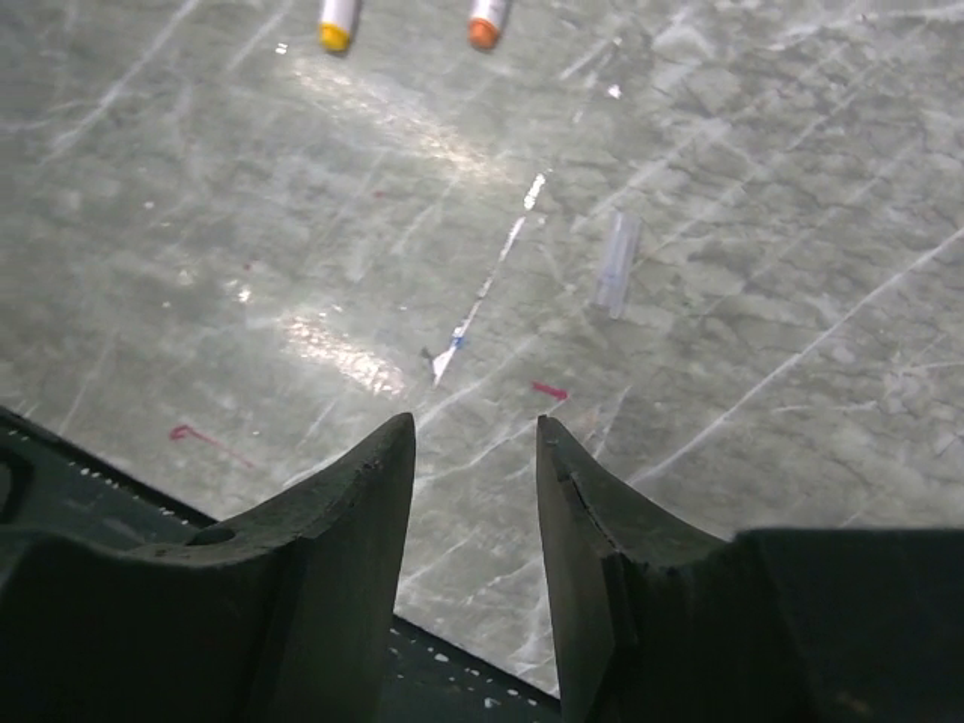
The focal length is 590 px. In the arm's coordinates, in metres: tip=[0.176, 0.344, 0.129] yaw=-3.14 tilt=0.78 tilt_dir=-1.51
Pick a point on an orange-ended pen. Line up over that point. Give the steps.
Orange-ended pen: at (484, 33)
Going straight down, the gripper lands at: (499, 374)
Gap right in the image ≈ -0.007 m
Gap up in the image ≈ 0.141 m
Image right, in the arm's axes = (cos(yaw), sin(yaw)) = (cos(-3.14), sin(-3.14)) = (-1.000, -0.002)
Image up, in the arm's axes = (-sin(yaw), cos(yaw)) = (0.002, -1.000)
Move = gap right × image right + gap up × image up = -0.007 × (-1.000, -0.002) + 0.141 × (0.002, -1.000) = (0.007, -0.141) m
New position = tip + move = (0.176, 0.344) + (0.007, -0.141) = (0.183, 0.203) m
Length of the move = √(0.007² + (-0.141)²) = 0.141 m
Lined up before the move (within 0.02 m)? 0.141 ≥ 0.02, so no
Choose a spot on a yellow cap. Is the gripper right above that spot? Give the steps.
Yellow cap: at (333, 38)
Going straight down, the gripper lands at: (499, 374)
Gap right in the image ≈ -0.069 m
Gap up in the image ≈ 0.141 m
Image right, in the arm's axes = (cos(yaw), sin(yaw)) = (cos(-3.14), sin(-3.14)) = (-1.000, -0.002)
Image up, in the arm's axes = (-sin(yaw), cos(yaw)) = (0.002, -1.000)
Move = gap right × image right + gap up × image up = -0.069 × (-1.000, -0.002) + 0.141 × (0.002, -1.000) = (0.069, -0.141) m
New position = tip + move = (0.176, 0.344) + (0.069, -0.141) = (0.245, 0.203) m
Length of the move = √(0.069² + (-0.141)²) = 0.157 m
Lined up (within 0.02 m)? 0.157 ≥ 0.02, so no
